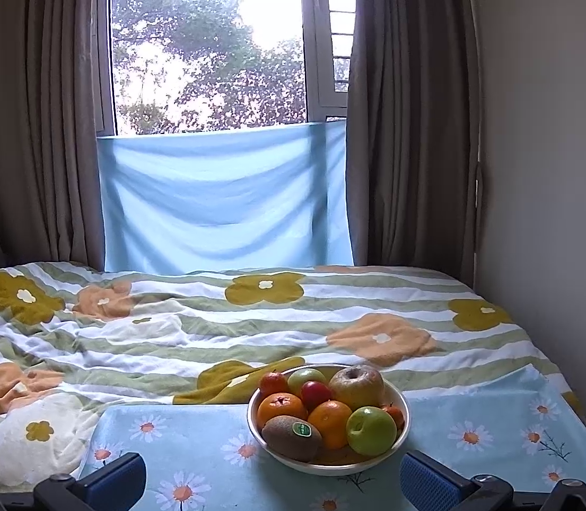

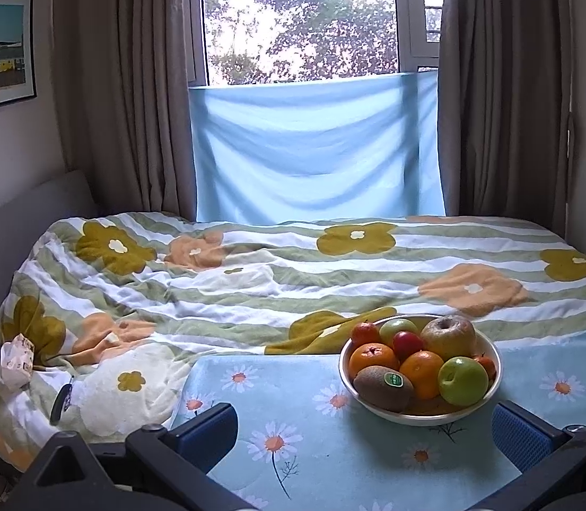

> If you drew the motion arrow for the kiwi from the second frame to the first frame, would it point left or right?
left
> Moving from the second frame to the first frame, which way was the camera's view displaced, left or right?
right
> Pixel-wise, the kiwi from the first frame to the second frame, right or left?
right
